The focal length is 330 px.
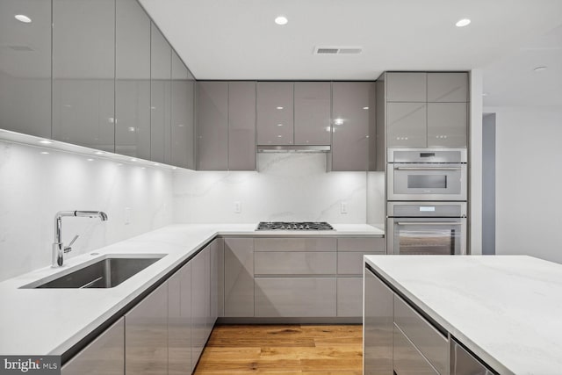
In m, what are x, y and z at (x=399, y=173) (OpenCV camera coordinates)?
(1.15, -0.14, 3.18)

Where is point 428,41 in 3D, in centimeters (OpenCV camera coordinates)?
(114, -113, 255)

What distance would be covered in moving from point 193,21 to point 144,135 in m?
0.85

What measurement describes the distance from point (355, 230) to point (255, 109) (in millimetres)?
1601

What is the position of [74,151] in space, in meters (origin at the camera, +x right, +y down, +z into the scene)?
(-1.12, -0.19, 1.78)

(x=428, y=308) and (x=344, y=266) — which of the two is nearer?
(x=428, y=308)

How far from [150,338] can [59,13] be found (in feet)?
4.53

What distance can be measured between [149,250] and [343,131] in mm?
2241

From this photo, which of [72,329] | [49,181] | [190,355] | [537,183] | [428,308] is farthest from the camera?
[537,183]

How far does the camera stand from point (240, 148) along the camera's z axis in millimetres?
3461

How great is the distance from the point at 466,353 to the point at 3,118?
60.9 inches

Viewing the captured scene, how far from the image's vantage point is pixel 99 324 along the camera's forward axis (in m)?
1.04

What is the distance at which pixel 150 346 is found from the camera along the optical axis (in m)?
1.49

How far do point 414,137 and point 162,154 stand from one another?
2.30 m

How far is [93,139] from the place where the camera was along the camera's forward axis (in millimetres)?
1491

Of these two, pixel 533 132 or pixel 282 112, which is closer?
pixel 282 112

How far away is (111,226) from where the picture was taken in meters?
2.35

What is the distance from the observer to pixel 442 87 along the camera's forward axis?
3.20 metres

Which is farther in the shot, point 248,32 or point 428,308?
point 248,32

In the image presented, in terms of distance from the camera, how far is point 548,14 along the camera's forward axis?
2137 mm

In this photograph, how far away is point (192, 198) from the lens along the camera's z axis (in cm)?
377

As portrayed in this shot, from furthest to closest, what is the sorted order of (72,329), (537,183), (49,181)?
(537,183) > (49,181) > (72,329)

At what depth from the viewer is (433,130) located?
10.5 ft
